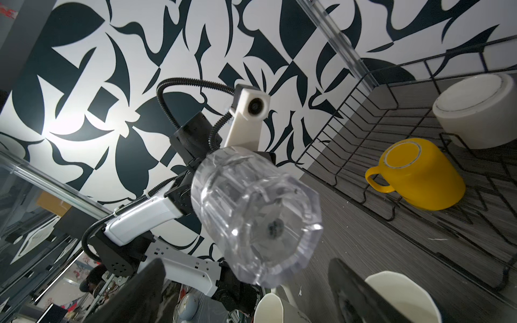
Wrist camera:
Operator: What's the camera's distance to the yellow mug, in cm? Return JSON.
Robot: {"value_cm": 26.6}
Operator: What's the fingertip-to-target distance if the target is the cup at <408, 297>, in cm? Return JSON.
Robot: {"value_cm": 26.1}
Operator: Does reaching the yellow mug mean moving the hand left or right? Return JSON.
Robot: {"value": "right"}
